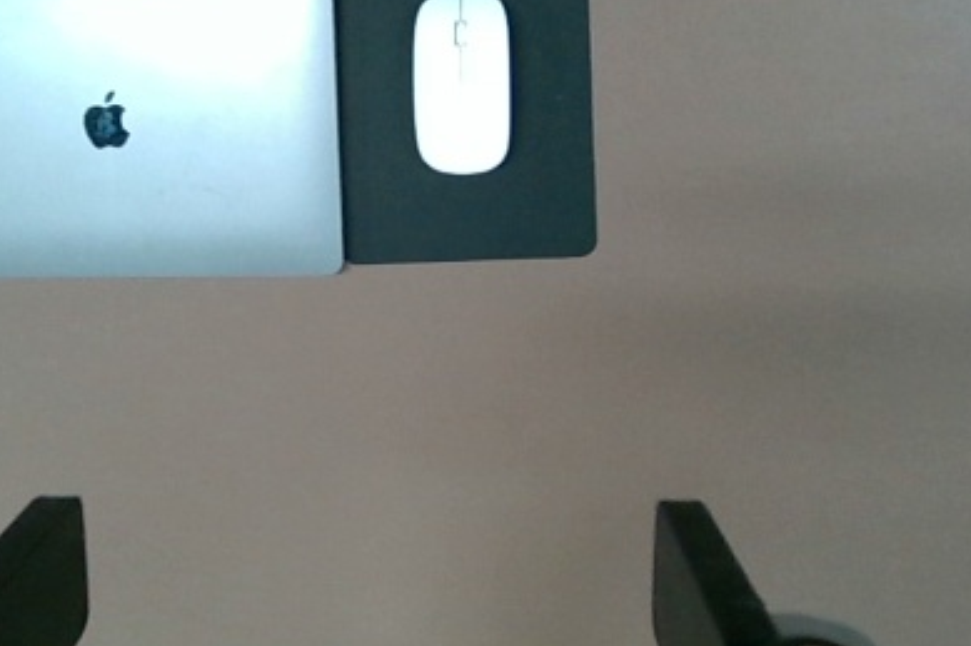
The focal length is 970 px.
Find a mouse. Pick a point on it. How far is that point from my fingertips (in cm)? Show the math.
Where the fingertips would meet: pixel (369, 550), depth ≈ 16.4 cm
Mouse: pixel (463, 26), depth ≈ 59.1 cm
Ahead = object depth - fingertip depth = 59.1 - 16.4 = 42.7 cm
Right of the fingertips ≈ 3.1 cm
Down from the fingertips ≈ -15.9 cm
Distance = sqrt(ahead^2 + right^2 + down^2) = sqrt(42.7^2 + 3.1^2 + (-15.9)^2) = 45.7 cm
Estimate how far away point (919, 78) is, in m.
0.586
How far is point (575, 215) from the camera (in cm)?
61.3
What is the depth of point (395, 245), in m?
0.624
